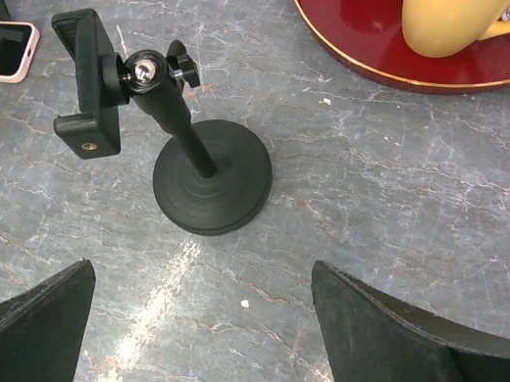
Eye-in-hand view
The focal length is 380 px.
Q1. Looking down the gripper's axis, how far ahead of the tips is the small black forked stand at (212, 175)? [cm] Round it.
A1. 17 cm

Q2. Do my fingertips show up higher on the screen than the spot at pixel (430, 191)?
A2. no

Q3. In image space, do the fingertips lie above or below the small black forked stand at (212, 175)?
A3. below

